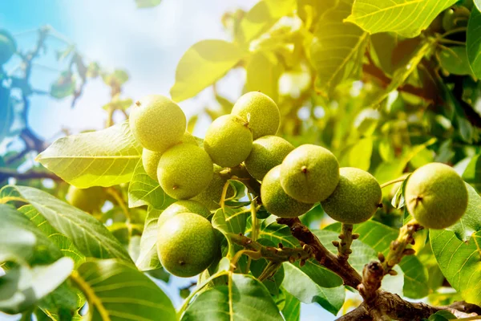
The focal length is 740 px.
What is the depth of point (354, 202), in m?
0.497
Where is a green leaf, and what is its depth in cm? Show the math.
Location: (94, 157)
Edge pixels: (38, 160), (141, 151)
Size in the image = √((141 − 38)² + (160 − 151)²) = 103 px
True size ≈ 8.5 cm
Depth = focal length × true size ÷ size in the image = 740 × 8.5 ÷ 103 = 61.1 cm
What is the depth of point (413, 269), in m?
0.751
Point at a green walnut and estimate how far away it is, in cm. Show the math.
Location: (187, 245)
Edge pixels: (180, 276), (192, 213)
Size in the image = √((192 − 180)² + (276 − 213)²) = 64 px
True size ≈ 4.4 cm
Depth = focal length × true size ÷ size in the image = 740 × 4.4 ÷ 64 = 50.9 cm
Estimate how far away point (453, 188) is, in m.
0.463
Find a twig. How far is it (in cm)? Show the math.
Location: (270, 250)
Edge pixels: (230, 239), (311, 258)
Size in the image = √((311 − 230)² + (258 − 239)²) = 83 px
True size ≈ 5.9 cm
Depth = focal length × true size ÷ size in the image = 740 × 5.9 ÷ 83 = 52.6 cm
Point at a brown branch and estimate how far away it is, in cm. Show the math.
Location: (322, 252)
Edge pixels: (277, 218), (358, 284)
Size in the image = √((358 − 277)² + (284 − 218)²) = 104 px
True size ≈ 7.6 cm
Depth = focal length × true size ÷ size in the image = 740 × 7.6 ÷ 104 = 54.1 cm
